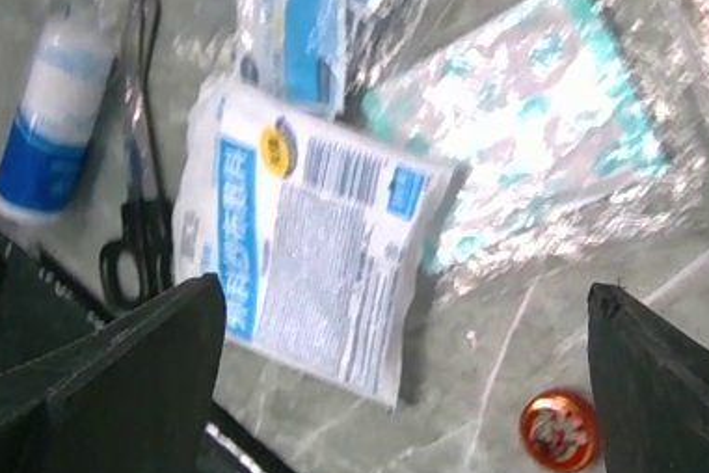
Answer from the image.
depth reading for the small white bottle (cm) = 32.2
approx. length of the small white bottle (cm) = 9.5
